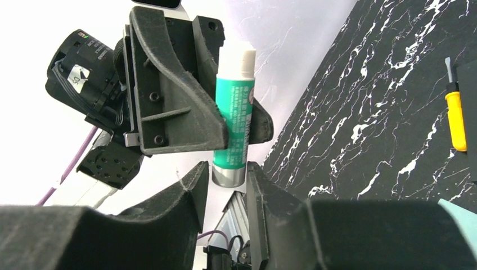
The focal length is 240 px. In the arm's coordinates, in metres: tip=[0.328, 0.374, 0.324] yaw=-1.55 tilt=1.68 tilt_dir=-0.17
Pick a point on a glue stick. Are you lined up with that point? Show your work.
Glue stick: at (235, 77)
Spot straight below the gripper: (226, 166)
Error right in the image ≈ 0.053 m
Error up in the image ≈ 0.000 m
Image right, in the arm's axes = (cos(yaw), sin(yaw)) = (cos(-1.55), sin(-1.55)) = (0.021, -1.000)
Image up, in the arm's axes = (-sin(yaw), cos(yaw)) = (1.000, 0.021)
Move = error right × image right + error up × image up = 0.053 × (0.021, -1.000) + 0.000 × (1.000, 0.021) = (0.001, -0.053) m
New position = tip + move = (0.328, 0.374) + (0.001, -0.053) = (0.329, 0.321) m
Length of the move = √(0.001² + (-0.053)²) = 0.053 m
Lined up (within 0.02 m)? 0.053 ≥ 0.02, so no
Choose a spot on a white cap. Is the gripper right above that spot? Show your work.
White cap: at (237, 53)
Spot straight below the gripper: (226, 166)
Error right in the image ≈ 0.062 m
Error up in the image ≈ 0.005 m
Image right, in the arm's axes = (cos(yaw), sin(yaw)) = (cos(-1.55), sin(-1.55)) = (0.021, -1.000)
Image up, in the arm's axes = (-sin(yaw), cos(yaw)) = (1.000, 0.021)
Move = error right × image right + error up × image up = 0.062 × (0.021, -1.000) + 0.005 × (1.000, 0.021) = (0.006, -0.062) m
New position = tip + move = (0.328, 0.374) + (0.006, -0.062) = (0.334, 0.312) m
Length of the move = √(0.006² + (-0.062)²) = 0.062 m
Lined up (within 0.02 m)? 0.062 ≥ 0.02, so no
